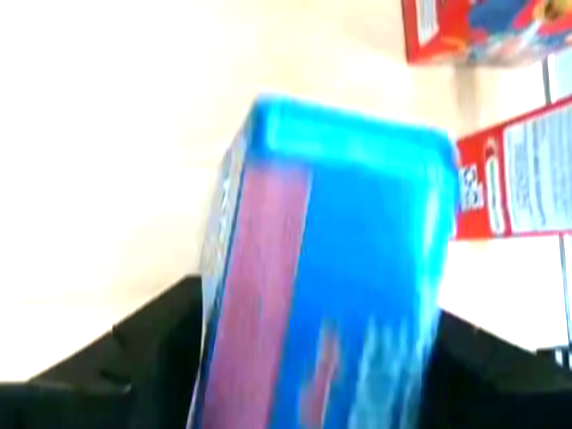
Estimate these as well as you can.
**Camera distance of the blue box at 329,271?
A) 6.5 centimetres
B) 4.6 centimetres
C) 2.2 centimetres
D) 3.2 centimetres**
A) 6.5 centimetres

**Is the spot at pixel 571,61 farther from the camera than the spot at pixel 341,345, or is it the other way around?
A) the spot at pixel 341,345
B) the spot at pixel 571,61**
B) the spot at pixel 571,61

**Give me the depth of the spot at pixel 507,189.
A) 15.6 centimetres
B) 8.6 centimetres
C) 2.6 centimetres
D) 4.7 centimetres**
A) 15.6 centimetres

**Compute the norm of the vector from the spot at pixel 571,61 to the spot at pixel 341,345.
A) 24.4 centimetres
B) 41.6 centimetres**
A) 24.4 centimetres

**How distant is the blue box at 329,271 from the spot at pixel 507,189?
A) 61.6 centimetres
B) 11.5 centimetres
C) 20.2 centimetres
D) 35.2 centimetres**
B) 11.5 centimetres

